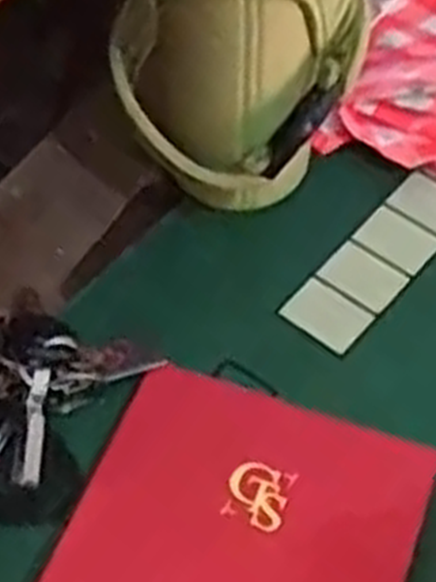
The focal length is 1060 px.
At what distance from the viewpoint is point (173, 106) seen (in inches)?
21.20

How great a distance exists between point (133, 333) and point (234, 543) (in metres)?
0.126

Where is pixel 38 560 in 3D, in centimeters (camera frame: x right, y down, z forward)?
(-7.6, 11.5, 43.7)

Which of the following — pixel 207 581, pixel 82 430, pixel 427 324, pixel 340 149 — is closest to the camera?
pixel 207 581

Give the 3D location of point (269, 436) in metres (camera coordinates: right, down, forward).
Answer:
(0.024, 0.066, 0.479)

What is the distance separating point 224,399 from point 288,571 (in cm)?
8.9

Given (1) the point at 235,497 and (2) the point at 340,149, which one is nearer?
(1) the point at 235,497

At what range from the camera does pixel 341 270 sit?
545mm

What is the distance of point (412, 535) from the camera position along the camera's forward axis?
452mm

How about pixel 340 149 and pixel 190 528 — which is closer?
pixel 190 528

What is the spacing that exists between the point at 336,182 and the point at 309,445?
159mm

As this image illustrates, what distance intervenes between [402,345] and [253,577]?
147 millimetres

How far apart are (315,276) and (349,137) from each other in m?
0.090

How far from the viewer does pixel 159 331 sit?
1.714ft

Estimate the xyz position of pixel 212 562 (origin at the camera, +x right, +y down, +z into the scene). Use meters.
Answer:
(-0.002, 0.114, 0.436)

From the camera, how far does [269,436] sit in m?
0.479

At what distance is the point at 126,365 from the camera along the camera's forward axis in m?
0.493

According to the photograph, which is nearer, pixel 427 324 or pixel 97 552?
pixel 97 552

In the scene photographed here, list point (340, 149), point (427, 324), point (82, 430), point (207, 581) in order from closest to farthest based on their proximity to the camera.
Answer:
1. point (207, 581)
2. point (82, 430)
3. point (427, 324)
4. point (340, 149)

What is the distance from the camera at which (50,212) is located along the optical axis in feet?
1.813

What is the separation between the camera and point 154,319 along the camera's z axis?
527mm

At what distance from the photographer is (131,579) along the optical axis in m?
0.427

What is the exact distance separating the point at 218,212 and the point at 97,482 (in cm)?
16.7
